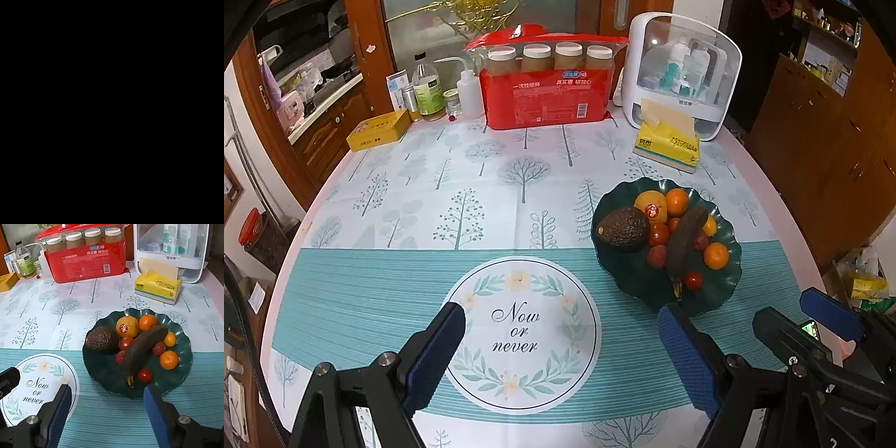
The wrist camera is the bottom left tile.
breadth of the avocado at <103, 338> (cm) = 6.8
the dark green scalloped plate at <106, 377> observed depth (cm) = 31.9
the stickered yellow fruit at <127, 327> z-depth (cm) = 35.1
